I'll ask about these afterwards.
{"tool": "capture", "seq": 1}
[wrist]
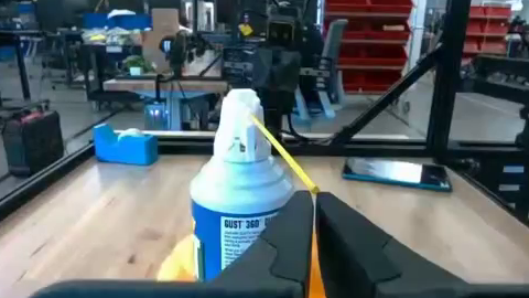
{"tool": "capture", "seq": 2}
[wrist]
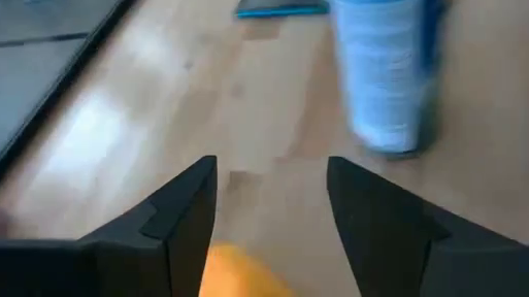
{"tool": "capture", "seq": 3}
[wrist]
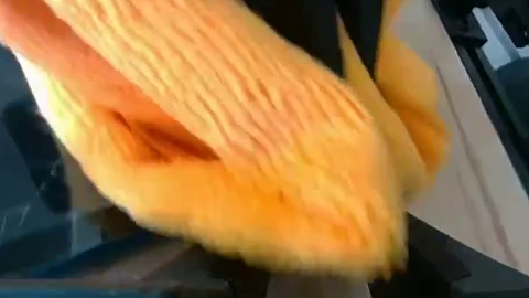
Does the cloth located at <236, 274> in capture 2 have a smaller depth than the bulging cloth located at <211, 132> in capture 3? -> no
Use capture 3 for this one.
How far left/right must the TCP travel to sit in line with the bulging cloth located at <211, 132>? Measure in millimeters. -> left: 23 mm
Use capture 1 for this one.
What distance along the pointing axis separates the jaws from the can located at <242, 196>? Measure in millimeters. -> 89 mm
